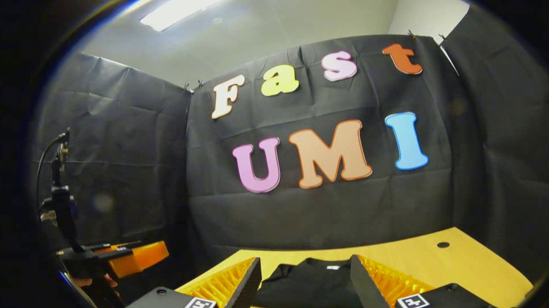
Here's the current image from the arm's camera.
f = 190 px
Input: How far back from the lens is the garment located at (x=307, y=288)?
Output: Depth: 40.3 cm.
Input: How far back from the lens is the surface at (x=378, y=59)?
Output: Depth: 83.8 cm.
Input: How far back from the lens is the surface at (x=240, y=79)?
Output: Depth: 116.0 cm.
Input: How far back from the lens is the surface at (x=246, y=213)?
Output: Depth: 96.8 cm.
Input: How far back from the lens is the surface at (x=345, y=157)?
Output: Depth: 82.5 cm.
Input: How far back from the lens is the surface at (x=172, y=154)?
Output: Depth: 120.4 cm.
